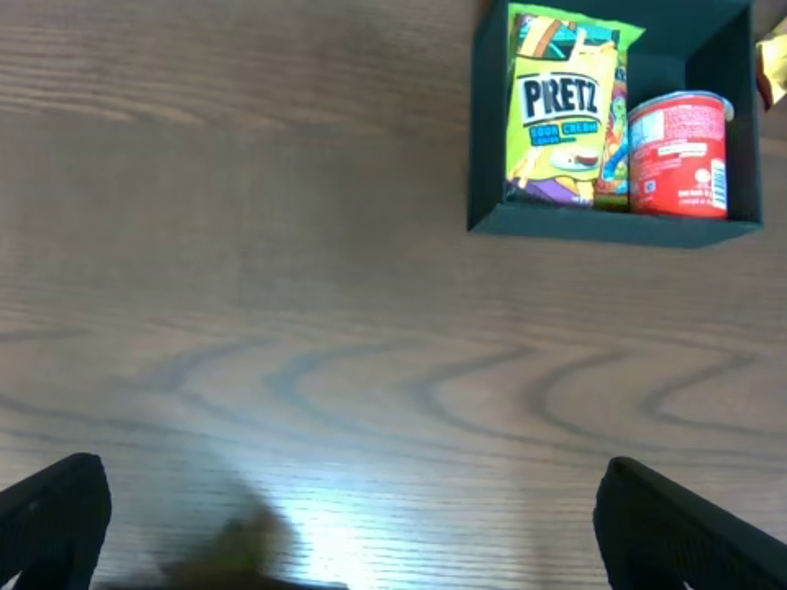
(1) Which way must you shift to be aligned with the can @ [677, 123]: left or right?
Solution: right
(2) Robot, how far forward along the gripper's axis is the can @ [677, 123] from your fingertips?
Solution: around 351mm
